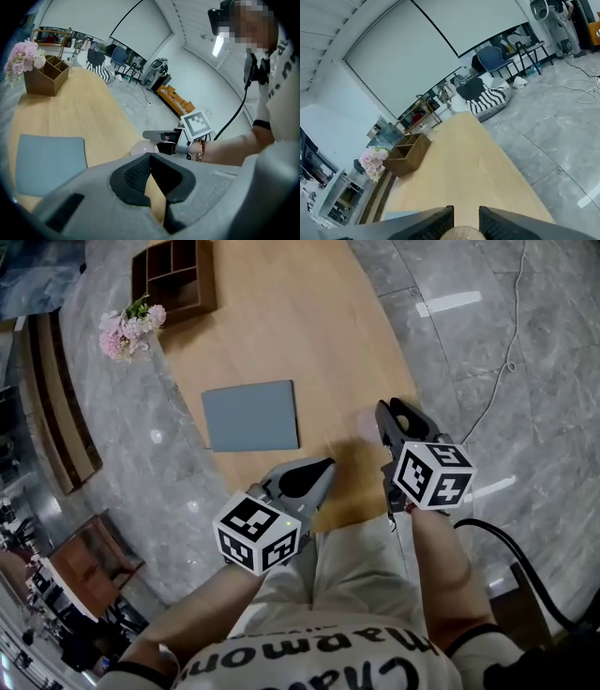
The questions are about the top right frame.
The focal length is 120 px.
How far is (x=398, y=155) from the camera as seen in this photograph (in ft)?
1.787

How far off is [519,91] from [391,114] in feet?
8.073

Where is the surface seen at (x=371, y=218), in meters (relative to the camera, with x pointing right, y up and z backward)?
(-1.215, -1.322, -1.134)

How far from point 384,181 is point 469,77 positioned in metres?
2.701

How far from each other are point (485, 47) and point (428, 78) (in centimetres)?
120.6

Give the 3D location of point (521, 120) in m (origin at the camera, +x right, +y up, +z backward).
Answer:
(0.673, 0.020, -0.989)

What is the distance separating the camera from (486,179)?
0.662 ft

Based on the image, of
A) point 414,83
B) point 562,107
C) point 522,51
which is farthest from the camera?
point 414,83

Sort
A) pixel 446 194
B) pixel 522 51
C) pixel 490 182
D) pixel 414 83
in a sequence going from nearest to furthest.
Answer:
1. pixel 490 182
2. pixel 446 194
3. pixel 522 51
4. pixel 414 83

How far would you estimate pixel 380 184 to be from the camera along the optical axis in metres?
1.899

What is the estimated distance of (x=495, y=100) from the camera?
4.625 ft

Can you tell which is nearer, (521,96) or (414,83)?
(521,96)

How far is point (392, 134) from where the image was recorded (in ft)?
6.806

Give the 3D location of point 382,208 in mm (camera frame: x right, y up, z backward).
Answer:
(-1130, -1307, -1359)

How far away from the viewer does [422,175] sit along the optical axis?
0.380 m

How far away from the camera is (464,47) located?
2139 millimetres

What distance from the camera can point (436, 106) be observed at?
2284 mm

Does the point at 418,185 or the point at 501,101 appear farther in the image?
the point at 501,101

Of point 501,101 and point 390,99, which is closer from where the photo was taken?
point 501,101

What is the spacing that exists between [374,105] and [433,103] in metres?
1.189

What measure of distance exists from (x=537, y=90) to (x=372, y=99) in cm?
282.6

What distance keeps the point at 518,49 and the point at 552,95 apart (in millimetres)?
1171

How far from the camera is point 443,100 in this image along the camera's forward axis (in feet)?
7.276
